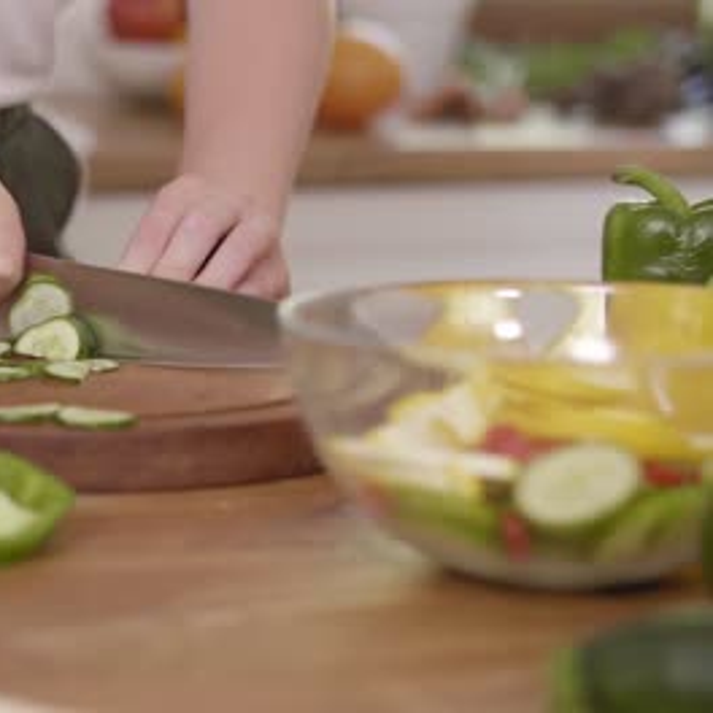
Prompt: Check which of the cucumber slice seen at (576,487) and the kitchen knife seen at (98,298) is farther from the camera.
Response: kitchen knife

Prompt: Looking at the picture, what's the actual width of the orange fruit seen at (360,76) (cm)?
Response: 6.2

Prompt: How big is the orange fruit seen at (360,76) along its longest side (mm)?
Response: 92

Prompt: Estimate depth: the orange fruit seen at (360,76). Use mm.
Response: 2708

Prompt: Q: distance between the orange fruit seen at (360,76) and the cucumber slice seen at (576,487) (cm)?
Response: 160.0

